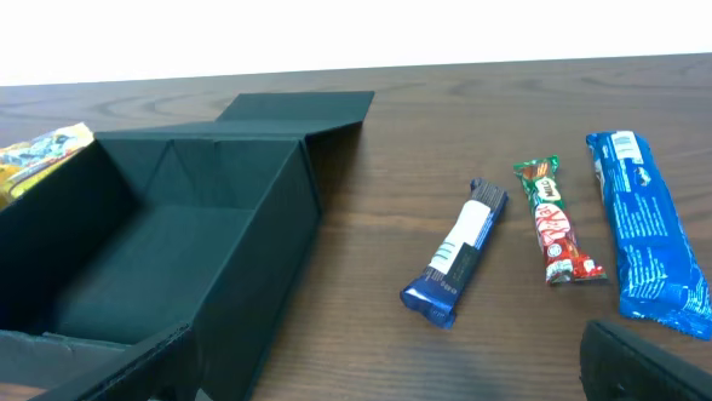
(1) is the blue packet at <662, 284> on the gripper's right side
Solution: yes
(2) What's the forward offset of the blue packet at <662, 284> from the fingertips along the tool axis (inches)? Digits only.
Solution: 5
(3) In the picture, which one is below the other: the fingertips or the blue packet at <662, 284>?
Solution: the fingertips
